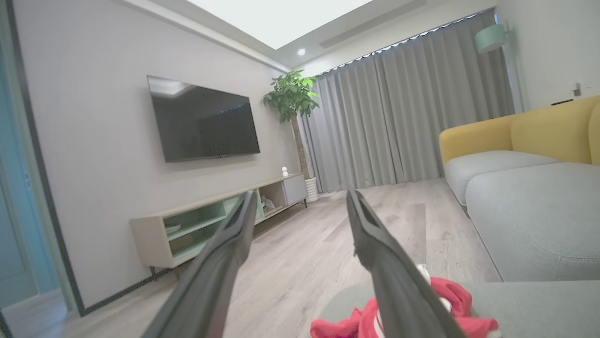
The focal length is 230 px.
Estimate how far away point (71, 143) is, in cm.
142.6
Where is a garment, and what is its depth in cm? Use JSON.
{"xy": [457, 301], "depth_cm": 31.6}
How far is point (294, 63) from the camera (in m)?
3.898
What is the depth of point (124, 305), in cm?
141.7
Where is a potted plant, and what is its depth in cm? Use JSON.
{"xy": [290, 94], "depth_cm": 313.8}
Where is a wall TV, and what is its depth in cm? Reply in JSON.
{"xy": [206, 122], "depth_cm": 223.4}
